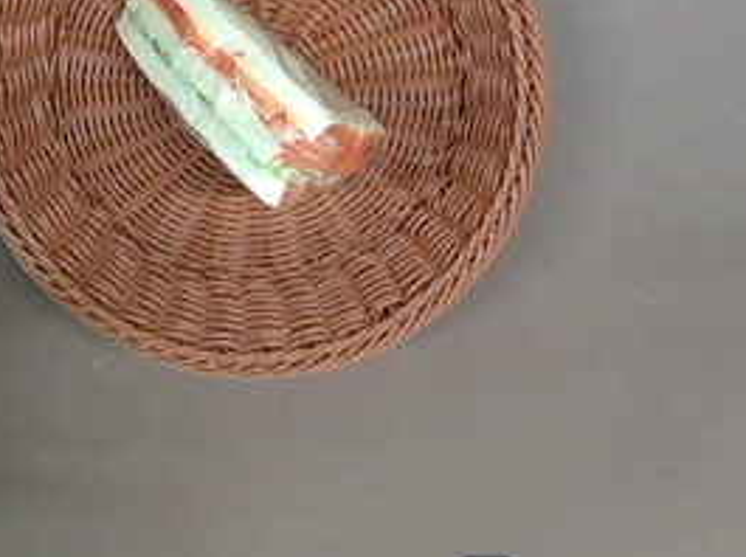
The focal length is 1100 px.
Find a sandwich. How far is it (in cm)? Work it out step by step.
Position in the image: (237, 119)
Endpoints: (196, 134), (274, 37)
Span in pixels = sqrt((274 - 196)^2 + (134 - 37)^2) = 124 px
Real span: about 5.7 cm
Distance = focal length * real span / span in pixels = 1100 * 5.7 / 124 = 50.6 cm
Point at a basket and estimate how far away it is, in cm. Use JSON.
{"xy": [46, 156], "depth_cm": 58.4}
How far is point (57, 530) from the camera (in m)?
0.658
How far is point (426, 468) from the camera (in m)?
0.648
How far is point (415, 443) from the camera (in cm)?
64.5
